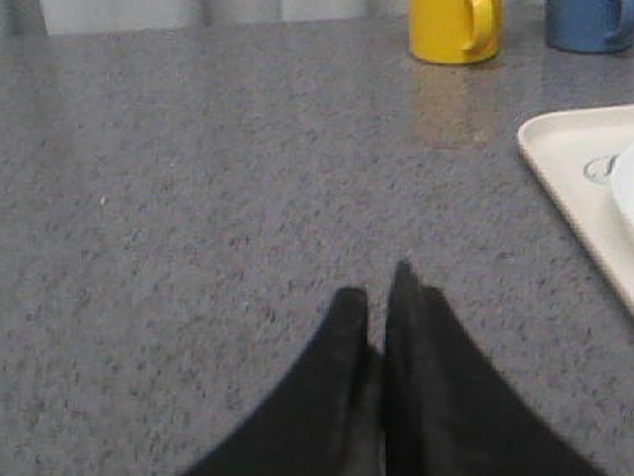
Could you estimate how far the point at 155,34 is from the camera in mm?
699

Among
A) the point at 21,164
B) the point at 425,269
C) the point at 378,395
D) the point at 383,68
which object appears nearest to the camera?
the point at 378,395

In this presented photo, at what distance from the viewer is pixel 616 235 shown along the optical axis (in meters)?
0.362

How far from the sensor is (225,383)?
0.304 meters

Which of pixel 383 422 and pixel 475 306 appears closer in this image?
pixel 383 422

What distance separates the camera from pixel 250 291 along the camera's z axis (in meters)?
0.352

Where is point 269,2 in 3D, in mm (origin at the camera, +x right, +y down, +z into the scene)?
(-42, -206, 720)

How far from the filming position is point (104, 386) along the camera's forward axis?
0.309m

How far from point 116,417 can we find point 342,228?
14.0 cm

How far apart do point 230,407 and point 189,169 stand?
19.8cm

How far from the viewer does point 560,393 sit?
28.3 cm

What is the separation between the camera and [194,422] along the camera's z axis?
0.288 metres

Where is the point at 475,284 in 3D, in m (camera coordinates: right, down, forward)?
(0.065, 0.019, 0.343)

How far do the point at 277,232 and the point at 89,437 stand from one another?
0.448 ft

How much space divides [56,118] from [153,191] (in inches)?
5.50

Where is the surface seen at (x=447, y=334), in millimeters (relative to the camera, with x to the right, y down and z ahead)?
(16, 12, 103)

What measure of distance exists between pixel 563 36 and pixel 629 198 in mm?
263

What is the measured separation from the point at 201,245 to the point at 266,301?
0.191ft

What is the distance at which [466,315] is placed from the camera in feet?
1.068

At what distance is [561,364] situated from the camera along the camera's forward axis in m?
0.296

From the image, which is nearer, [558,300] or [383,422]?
[383,422]

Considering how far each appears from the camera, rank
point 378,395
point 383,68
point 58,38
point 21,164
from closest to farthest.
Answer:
point 378,395 < point 21,164 < point 383,68 < point 58,38

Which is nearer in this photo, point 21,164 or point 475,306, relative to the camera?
point 475,306
